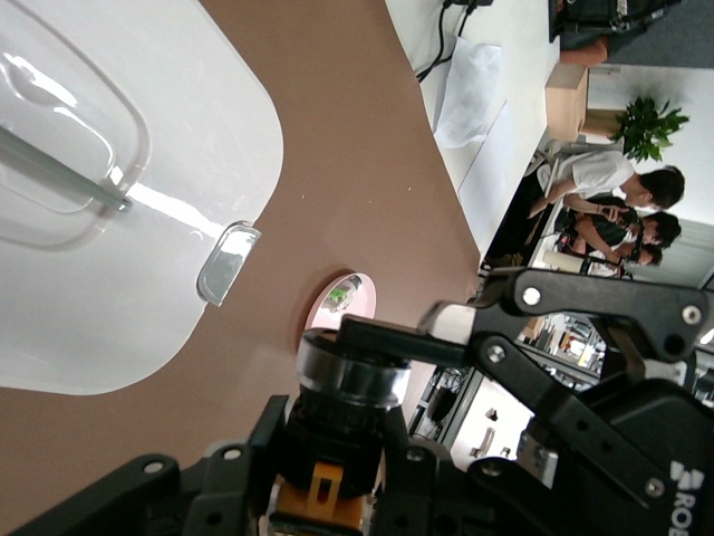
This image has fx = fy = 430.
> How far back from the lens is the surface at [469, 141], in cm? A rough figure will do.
95
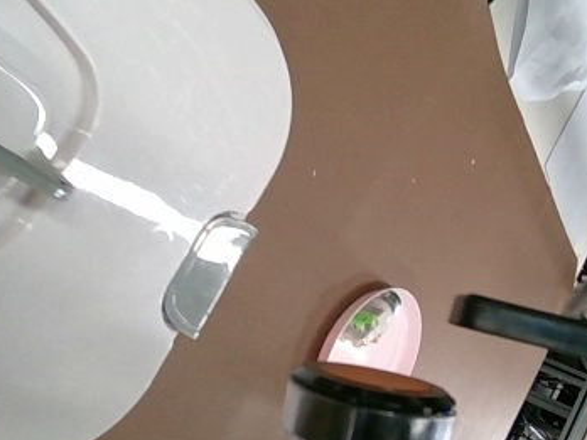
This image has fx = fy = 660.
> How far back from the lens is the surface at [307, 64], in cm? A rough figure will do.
55
